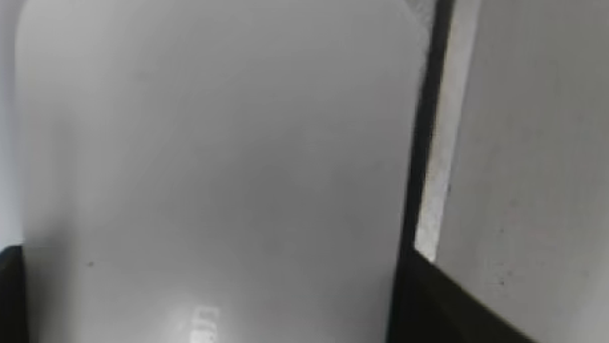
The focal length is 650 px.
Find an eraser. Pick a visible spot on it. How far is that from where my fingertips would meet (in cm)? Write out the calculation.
Where the fingertips would meet: at (202, 285), depth ≈ 12.1 cm
Eraser: at (206, 118), depth ≈ 9.8 cm
Forward = object depth − fingertip depth = 9.8 − 12.1 = -2.3 cm
Right of the fingertips ≈ 0.1 cm
Down from the fingertips ≈ -3.0 cm
Straight-line distance = √(forward² + right² + down²) = √((-2.3)² + 0.1² + (-3.0)²) = 3.8 cm
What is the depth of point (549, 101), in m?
0.14
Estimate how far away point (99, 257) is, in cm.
10.4
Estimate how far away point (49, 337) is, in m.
0.11
